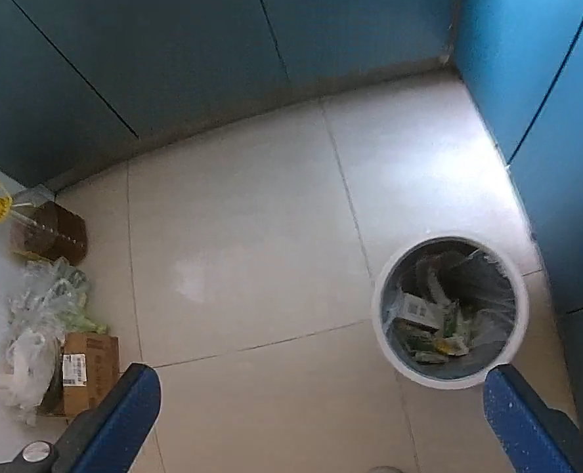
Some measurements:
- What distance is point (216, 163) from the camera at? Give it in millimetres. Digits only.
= 1057
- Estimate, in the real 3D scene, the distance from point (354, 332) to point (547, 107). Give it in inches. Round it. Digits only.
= 24
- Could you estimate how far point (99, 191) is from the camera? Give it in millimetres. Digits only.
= 1117
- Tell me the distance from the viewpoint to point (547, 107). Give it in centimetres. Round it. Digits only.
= 54
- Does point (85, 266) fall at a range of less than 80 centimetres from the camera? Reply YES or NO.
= NO
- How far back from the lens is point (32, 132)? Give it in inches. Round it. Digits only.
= 33
